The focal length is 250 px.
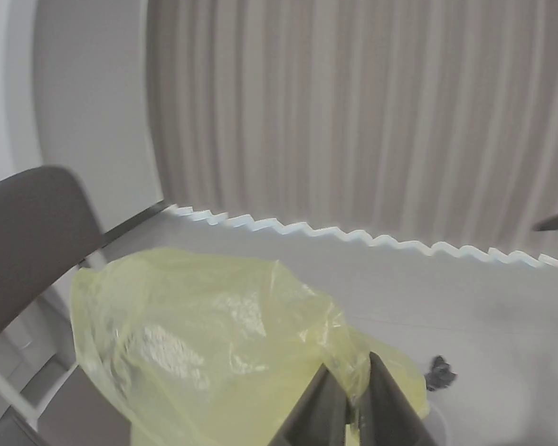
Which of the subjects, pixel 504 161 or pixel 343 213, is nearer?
pixel 504 161

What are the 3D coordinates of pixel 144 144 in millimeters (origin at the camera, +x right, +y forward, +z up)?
(-1127, 1933, 631)

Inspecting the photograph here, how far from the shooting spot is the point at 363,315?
1000 millimetres

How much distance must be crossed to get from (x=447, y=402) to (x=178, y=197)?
7.248 feet

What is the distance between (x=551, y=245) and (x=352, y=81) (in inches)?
64.77

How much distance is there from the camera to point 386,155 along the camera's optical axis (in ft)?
4.148

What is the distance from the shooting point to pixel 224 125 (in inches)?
64.09

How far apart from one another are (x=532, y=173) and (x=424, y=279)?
886 millimetres

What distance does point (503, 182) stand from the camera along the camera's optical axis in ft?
3.225

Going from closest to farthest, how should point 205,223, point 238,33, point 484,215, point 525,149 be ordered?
point 525,149, point 484,215, point 238,33, point 205,223

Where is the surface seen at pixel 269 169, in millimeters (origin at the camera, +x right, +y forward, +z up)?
(-67, 1665, 358)

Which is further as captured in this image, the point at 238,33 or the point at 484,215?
the point at 238,33

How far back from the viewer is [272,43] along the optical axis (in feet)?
4.245

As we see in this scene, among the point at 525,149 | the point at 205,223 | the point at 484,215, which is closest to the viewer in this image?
the point at 525,149

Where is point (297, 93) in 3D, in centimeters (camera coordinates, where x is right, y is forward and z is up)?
(8.3, 135.8, 76.0)

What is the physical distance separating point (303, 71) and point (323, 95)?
18.8 cm

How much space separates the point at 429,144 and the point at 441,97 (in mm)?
267

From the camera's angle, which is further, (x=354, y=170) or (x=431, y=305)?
(x=354, y=170)

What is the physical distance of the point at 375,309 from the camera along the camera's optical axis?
1023 millimetres

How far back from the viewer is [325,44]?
1164 mm

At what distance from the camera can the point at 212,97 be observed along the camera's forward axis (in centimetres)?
158.1

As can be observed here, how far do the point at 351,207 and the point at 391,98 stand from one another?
0.702 meters

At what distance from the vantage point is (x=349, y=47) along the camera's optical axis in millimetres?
1109
